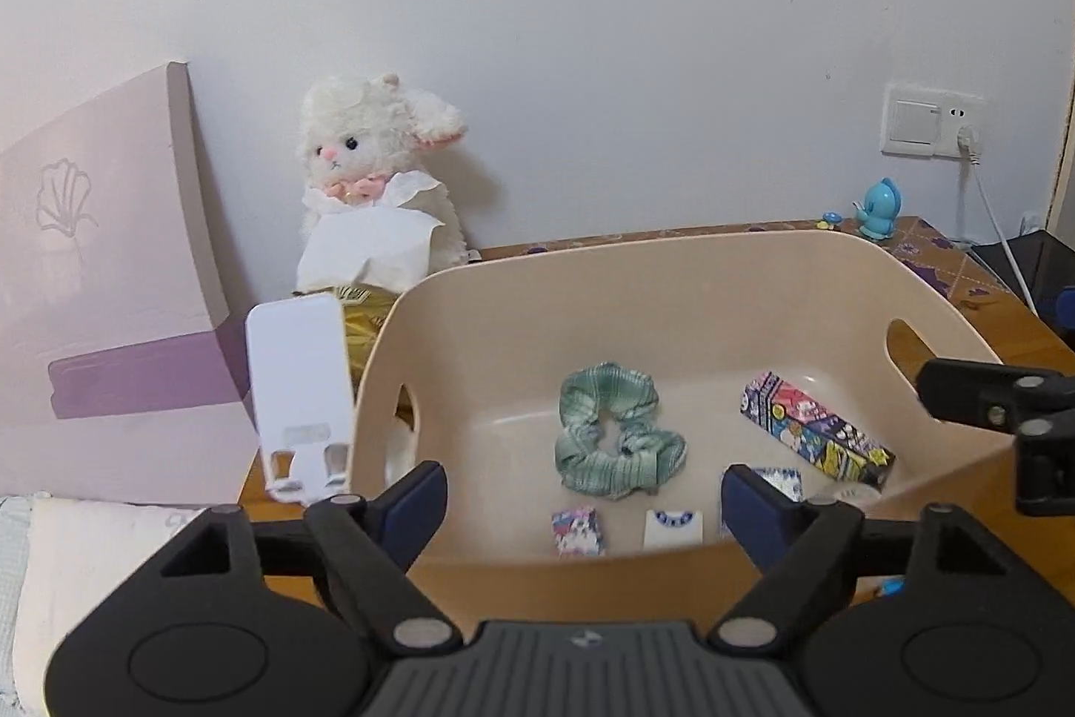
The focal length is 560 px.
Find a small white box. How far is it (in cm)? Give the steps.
Location: (669, 529)
Edges: (644, 529), (702, 529)
Span in pixels = 702 - 644 = 58 px
True span ≈ 3.1 cm
Depth = focal length * true span / span in pixels = 560 * 3.1 / 58 = 29.9 cm
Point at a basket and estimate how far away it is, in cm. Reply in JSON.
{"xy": [484, 342], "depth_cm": 34.2}
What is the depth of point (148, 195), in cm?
43.2
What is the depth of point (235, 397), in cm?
53.9
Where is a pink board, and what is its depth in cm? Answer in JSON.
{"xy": [118, 345], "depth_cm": 48.8}
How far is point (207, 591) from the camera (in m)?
0.058
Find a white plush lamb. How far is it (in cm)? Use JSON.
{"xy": [364, 131], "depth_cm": 41.7}
